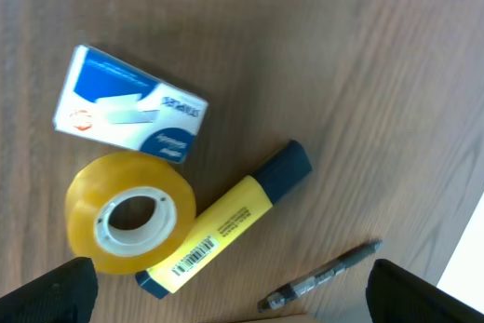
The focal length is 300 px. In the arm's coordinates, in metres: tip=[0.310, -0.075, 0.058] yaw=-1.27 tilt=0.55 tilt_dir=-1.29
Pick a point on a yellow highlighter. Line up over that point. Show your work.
Yellow highlighter: pixel (223, 222)
Spot straight below the gripper: (167, 199)
Error right in the picture ≈ 0.031 m
Error up in the picture ≈ -0.025 m
Picture right, in the arm's axes = (cos(yaw), sin(yaw)) = (cos(-1.27), sin(-1.27)) = (0.296, -0.955)
Picture up, in the arm's axes = (-sin(yaw), cos(yaw)) = (0.955, 0.296)
Move = error right × picture right + error up × picture up = 0.031 × (0.296, -0.955) + (-0.025) × (0.955, 0.296) = (-0.015, -0.037) m
New position = tip + move = (0.310, -0.075) + (-0.015, -0.037) = (0.295, -0.112) m
Length of the move = √((-0.015)² + (-0.037)²) = 0.040 m
Lined up before moving (within 0.02 m)? 0.040 ≥ 0.02, so no
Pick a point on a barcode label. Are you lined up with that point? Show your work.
Barcode label: pixel (207, 246)
Spot straight below the gripper: (167, 199)
Error right in the picture ≈ 0.021 m
Error up in the picture ≈ -0.038 m
Picture right, in the arm's axes = (cos(yaw), sin(yaw)) = (cos(-1.27), sin(-1.27)) = (0.296, -0.955)
Picture up, in the arm's axes = (-sin(yaw), cos(yaw)) = (0.955, 0.296)
Move = error right × picture right + error up × picture up = 0.021 × (0.296, -0.955) + (-0.038) × (0.955, 0.296) = (-0.030, -0.031) m
New position = tip + move = (0.310, -0.075) + (-0.030, -0.031) = (0.280, -0.106) m
Length of the move = √((-0.030)² + (-0.031)²) = 0.043 m
Lined up (within 0.02 m)? 0.043 ≥ 0.02, so no
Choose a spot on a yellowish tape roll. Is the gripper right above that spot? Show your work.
Yellowish tape roll: pixel (128, 175)
Spot straight below the gripper: (167, 199)
Error right in the picture ≈ -0.014 m
Error up in the picture ≈ 0.015 m
Picture right, in the arm's axes = (cos(yaw), sin(yaw)) = (cos(-1.27), sin(-1.27)) = (0.296, -0.955)
Picture up, in the arm's axes = (-sin(yaw), cos(yaw)) = (0.955, 0.296)
Move = error right × picture right + error up × picture up = -0.014 × (0.296, -0.955) + 0.015 × (0.955, 0.296) = (0.010, 0.018) m
New position = tip + move = (0.310, -0.075) + (0.010, 0.018) = (0.320, -0.057) m
Length of the move = √(0.010² + 0.018²) = 0.021 m
Lined up (within 0.02 m)? 0.021 ≥ 0.02, so no
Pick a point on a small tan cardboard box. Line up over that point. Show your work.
Small tan cardboard box: pixel (289, 322)
Spot straight below the gripper: (167, 199)
Error right in the picture ≈ 0.100 m
Error up in the picture ≈ -0.161 m
Picture right, in the arm's axes = (cos(yaw), sin(yaw)) = (cos(-1.27), sin(-1.27)) = (0.296, -0.955)
Picture up, in the arm's axes = (-sin(yaw), cos(yaw)) = (0.955, 0.296)
Move = error right × picture right + error up × picture up = 0.100 × (0.296, -0.955) + (-0.161) × (0.955, 0.296) = (-0.124, -0.143) m
New position = tip + move = (0.310, -0.075) + (-0.124, -0.143) = (0.186, -0.218) m
Length of the move = √((-0.124)² + (-0.143)²) = 0.189 m
Lined up before moving (within 0.02 m)? 0.189 ≥ 0.02, so no
